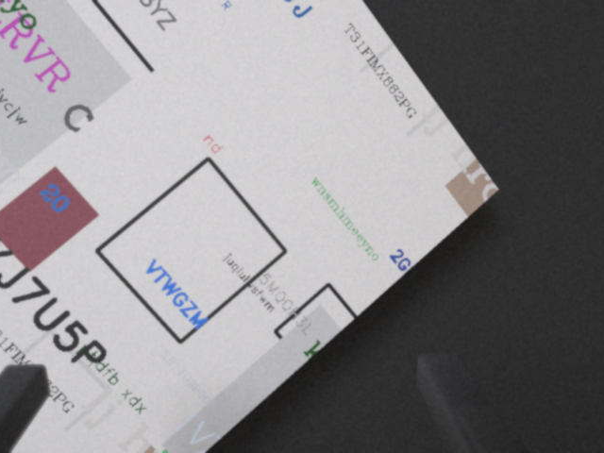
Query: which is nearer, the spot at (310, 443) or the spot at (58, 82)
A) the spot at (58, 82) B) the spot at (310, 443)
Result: A
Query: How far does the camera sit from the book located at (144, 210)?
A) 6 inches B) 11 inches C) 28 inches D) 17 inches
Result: A
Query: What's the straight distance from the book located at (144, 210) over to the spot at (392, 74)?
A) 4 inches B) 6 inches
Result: A
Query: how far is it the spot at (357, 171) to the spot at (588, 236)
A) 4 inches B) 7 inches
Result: A
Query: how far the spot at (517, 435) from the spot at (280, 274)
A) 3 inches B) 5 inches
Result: B
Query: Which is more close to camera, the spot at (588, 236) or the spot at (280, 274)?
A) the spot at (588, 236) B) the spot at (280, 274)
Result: B
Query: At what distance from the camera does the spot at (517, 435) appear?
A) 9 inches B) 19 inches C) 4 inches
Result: A
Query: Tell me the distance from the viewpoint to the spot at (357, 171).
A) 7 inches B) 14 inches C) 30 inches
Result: A
